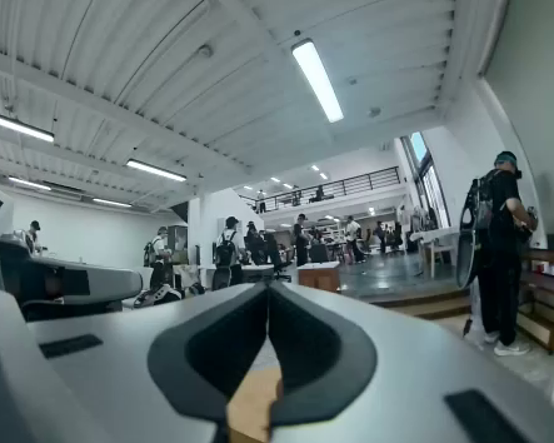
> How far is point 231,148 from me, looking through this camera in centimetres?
about 309cm
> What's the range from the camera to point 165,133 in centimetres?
about 228cm
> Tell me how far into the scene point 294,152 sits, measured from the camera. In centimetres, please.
about 344cm
